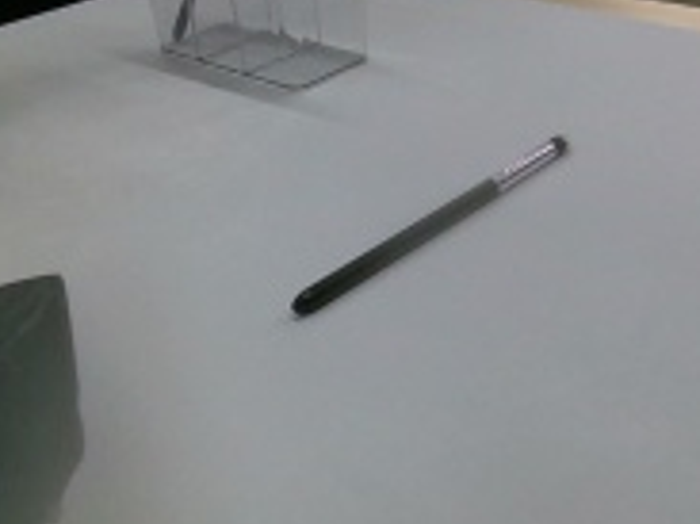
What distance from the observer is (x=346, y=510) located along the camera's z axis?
21.1cm

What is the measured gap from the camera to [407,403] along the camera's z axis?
24.0cm

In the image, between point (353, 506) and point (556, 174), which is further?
point (556, 174)

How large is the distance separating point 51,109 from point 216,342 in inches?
9.49

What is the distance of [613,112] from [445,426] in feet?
0.708

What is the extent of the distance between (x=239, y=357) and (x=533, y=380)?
9.2 cm

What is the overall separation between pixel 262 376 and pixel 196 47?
0.282 meters

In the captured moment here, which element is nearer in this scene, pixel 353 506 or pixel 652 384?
pixel 353 506

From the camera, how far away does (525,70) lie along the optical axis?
43.5 centimetres

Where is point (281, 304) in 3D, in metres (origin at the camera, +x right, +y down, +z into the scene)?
(-0.023, 0.014, 0.287)

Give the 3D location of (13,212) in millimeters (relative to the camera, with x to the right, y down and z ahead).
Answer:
(-142, -21, 363)

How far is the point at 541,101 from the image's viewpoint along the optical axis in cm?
40.3

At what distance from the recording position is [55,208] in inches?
14.21

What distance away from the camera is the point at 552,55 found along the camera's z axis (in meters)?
0.452

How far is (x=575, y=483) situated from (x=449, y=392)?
4.7 cm

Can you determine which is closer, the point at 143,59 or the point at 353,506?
the point at 353,506

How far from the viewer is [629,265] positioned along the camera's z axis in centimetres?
28.2

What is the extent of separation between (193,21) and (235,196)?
166mm

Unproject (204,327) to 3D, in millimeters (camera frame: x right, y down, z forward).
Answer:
(-48, 21, 281)

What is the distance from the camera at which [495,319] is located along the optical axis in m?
0.267

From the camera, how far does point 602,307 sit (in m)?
0.266

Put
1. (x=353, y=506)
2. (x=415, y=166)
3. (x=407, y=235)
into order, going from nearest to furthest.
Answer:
(x=353, y=506) < (x=407, y=235) < (x=415, y=166)

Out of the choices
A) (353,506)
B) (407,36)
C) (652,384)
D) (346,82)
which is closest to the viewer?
(353,506)
